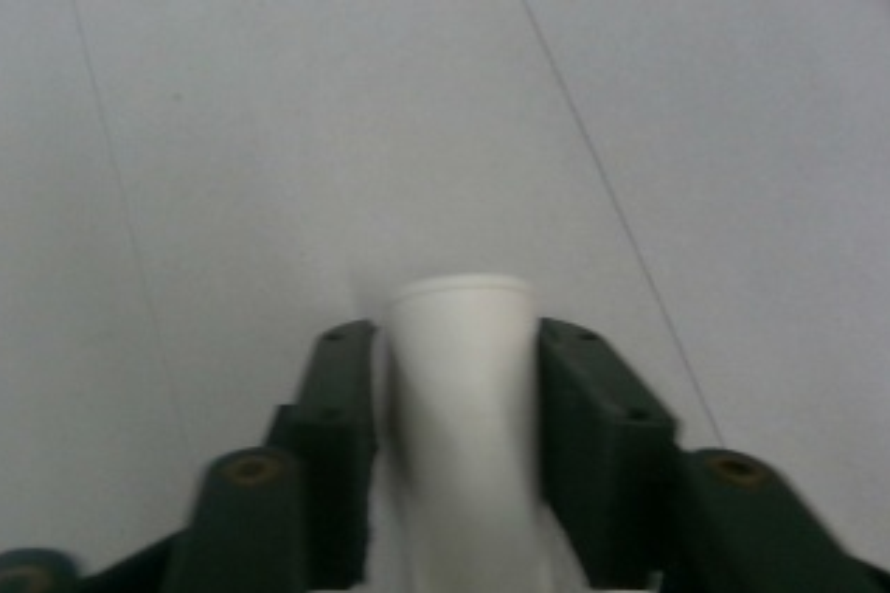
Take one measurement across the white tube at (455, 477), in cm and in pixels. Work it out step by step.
True span ≈ 1.8 cm
Edges: (405, 481), (534, 472)
Apparent span = √((534 − 405)² + (481 − 472)²) = 129 px
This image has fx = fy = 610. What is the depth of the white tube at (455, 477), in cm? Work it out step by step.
Depth = focal length × true span / apparent span = 610 × 1.8 / 129 = 8.5 cm
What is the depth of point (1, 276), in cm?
11.7
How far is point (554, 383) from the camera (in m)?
0.084
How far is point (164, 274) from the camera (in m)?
0.116
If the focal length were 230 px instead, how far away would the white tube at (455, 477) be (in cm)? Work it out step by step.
Depth = focal length × true span / apparent span = 230 × 1.8 / 129 = 3.2 cm
